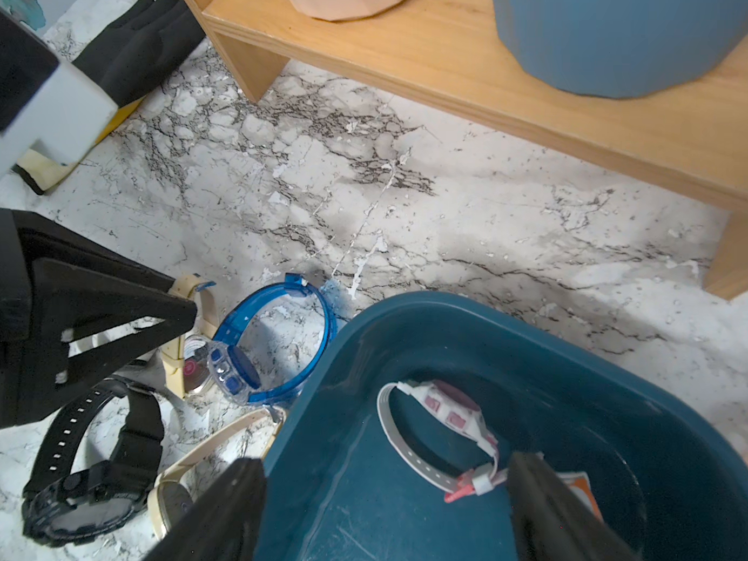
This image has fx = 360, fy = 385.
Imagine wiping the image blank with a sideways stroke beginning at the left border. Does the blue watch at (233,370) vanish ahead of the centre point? yes
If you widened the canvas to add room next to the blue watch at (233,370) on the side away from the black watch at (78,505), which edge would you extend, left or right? right
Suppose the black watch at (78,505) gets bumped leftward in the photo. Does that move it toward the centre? no
